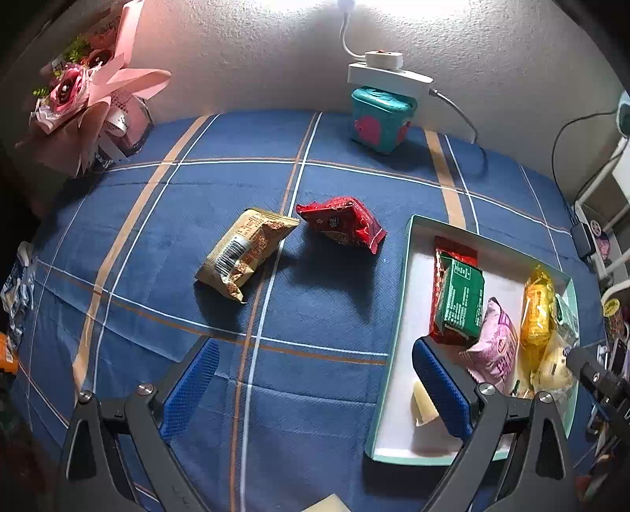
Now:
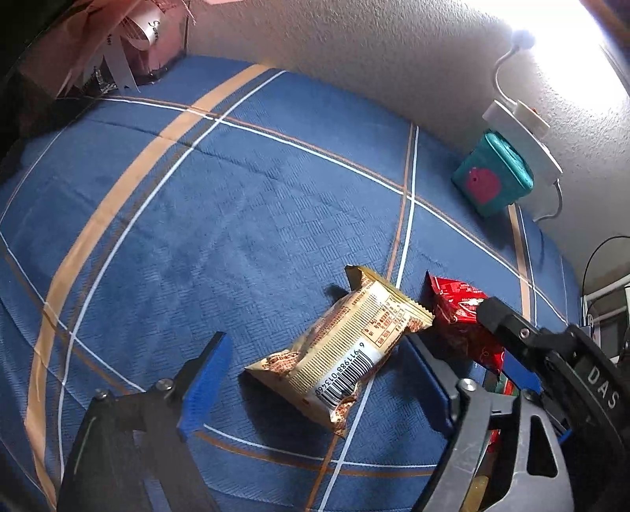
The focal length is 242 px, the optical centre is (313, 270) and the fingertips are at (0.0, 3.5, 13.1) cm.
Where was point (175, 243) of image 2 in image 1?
[162, 231]
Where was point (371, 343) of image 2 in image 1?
[240, 236]
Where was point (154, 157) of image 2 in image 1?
[147, 195]
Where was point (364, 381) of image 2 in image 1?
[244, 261]
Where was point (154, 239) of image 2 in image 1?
[151, 233]
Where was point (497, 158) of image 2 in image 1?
[363, 104]
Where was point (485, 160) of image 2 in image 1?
[358, 111]
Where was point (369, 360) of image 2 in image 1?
[239, 244]
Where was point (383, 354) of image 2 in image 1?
[249, 241]
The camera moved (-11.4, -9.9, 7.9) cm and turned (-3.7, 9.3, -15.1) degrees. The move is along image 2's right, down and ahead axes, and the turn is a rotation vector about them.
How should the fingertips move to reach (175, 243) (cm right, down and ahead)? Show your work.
Same point in image 1: (162, 231)
Lens distortion: too large to triangulate
Depth by eye ≈ 14.4 cm
Right of the camera ≈ -9.3 cm
Down from the camera ≈ -1.8 cm
Offset = (right, down, depth) − fingertips = (-9.3, -1.8, 14.4) − (0.0, 3.5, 13.1) = (-9.3, -5.3, 1.3) cm
Would the fingertips close on that exact spot? no
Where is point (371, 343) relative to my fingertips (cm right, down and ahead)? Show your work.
Same point in image 1: (240, 236)
Lens distortion: small
Corrected for the turn = (240, 236) rotated by (3.7, -9.3, 15.1) degrees = (208, 193)
Disparity in x = 208 − 371 = -163 px
Pixels from centre = 208 − 313 = -105 px
Depth = (focal length × move right − pixels from centre × move ahead) / disparity = (242 × (-11.4) − (-105) × 7.9) / (-163) = (-2758.8 − (-829.5)) / (-163) = -1929.3 / (-163) = 11.8 cm
Right of the camera ≈ 2.9 cm
Down from the camera ≈ 3.8 cm
Offset = (right, down, depth) − fingertips = (2.9, 3.8, 11.8) − (0.0, 3.5, 13.1) = (2.9, 0.3, -1.3) cm
Would the fingertips close on that exact spot? maybe
